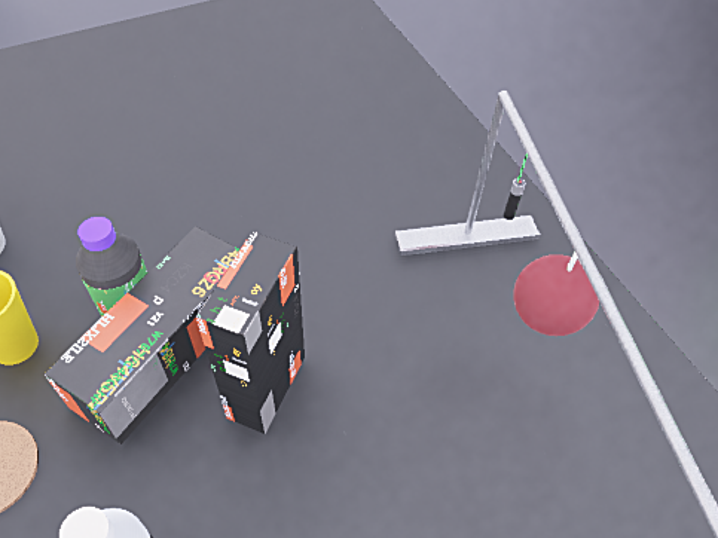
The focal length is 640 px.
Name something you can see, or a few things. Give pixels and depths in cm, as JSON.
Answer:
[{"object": "box", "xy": [143, 339], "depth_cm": 56.7}, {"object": "ball", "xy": [555, 296], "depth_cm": 49.3}]

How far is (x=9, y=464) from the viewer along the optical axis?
556 mm

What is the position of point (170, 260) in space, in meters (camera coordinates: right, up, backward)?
(-0.186, 0.008, -0.623)

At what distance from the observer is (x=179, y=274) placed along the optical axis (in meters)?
0.614

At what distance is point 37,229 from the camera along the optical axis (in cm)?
73.1

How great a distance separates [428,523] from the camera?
545 millimetres

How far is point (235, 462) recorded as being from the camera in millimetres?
570

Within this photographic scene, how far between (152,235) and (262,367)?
0.294 meters

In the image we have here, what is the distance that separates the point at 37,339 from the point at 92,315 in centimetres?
5.8

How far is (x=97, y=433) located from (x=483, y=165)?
0.453 m

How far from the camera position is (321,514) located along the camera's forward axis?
0.545 metres

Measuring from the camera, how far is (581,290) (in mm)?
494

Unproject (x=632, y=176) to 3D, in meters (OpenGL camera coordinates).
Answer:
(0.829, 0.281, -2.009)

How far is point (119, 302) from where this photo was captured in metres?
0.591

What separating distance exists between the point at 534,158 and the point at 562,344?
21.9 centimetres
